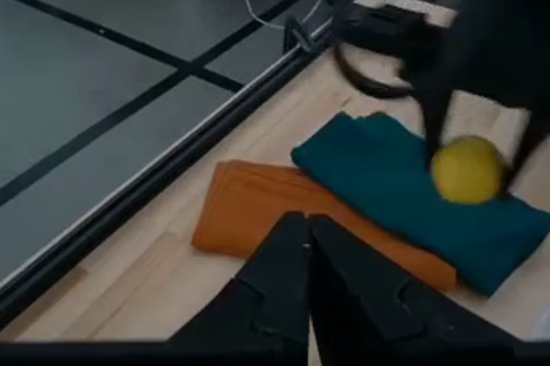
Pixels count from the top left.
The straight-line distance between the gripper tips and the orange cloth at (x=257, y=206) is 40 centimeters.
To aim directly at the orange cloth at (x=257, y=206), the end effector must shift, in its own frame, down.
